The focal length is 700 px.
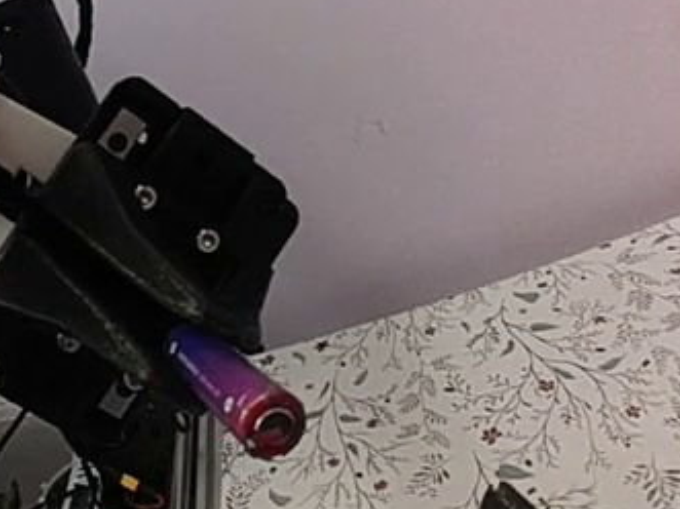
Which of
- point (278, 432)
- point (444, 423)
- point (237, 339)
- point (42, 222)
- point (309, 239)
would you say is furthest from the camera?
point (309, 239)

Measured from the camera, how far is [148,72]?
697 mm

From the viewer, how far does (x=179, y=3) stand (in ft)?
2.203

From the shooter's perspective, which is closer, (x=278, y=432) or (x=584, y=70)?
(x=278, y=432)

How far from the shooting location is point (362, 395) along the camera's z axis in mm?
696

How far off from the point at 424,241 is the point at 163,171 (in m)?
0.662

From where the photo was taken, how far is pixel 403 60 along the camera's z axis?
2.418 ft

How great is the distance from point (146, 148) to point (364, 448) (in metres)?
0.488

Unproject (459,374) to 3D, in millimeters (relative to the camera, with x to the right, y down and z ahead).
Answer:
(119, 119, 684)

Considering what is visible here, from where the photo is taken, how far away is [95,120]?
7.47 inches

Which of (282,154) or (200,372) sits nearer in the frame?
(200,372)

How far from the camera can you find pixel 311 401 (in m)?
0.708

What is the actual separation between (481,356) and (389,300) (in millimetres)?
190

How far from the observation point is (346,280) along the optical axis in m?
0.841

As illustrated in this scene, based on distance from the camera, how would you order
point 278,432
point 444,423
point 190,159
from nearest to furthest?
point 278,432, point 190,159, point 444,423

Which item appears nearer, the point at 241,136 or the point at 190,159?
the point at 190,159

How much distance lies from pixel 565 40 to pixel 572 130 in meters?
0.109

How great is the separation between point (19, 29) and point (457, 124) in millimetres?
601

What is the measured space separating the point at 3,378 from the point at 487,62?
0.677 m

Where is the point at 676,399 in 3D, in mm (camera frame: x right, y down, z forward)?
(295, 131, 561)

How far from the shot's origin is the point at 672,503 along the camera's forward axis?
474 millimetres

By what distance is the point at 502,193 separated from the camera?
82.5cm

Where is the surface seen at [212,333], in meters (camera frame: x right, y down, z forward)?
(-0.023, 0.014, 0.124)
